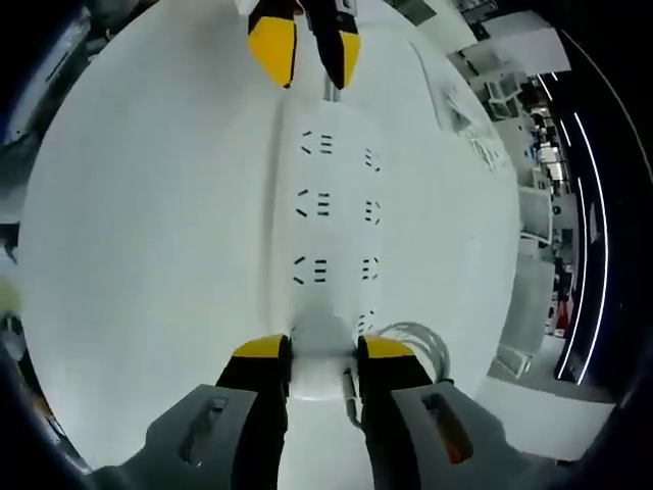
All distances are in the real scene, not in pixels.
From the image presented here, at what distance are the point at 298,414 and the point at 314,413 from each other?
0.021 meters

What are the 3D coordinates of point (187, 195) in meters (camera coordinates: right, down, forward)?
(-0.097, -0.034, 0.127)

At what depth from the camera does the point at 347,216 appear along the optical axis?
0.156 metres

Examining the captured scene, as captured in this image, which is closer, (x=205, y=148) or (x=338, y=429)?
(x=205, y=148)

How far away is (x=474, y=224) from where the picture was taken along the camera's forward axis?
1.127 ft

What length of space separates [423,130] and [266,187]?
0.242 meters

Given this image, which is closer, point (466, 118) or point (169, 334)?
point (169, 334)

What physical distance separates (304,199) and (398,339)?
205 mm

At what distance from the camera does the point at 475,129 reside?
28.8 cm

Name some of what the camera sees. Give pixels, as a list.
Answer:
- coiled white cable (427,345)
- white desk (133,204)

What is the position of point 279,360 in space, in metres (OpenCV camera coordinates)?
(-0.020, 0.050, 0.082)

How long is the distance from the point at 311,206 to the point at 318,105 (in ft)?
0.277

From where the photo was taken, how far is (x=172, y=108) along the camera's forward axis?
0.367 ft

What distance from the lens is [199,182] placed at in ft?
0.430

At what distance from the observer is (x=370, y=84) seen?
0.206 m

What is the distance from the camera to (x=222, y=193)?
0.140m

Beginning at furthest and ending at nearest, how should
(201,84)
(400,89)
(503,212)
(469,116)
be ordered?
(503,212)
(469,116)
(400,89)
(201,84)

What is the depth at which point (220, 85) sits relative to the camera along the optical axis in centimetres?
12.9
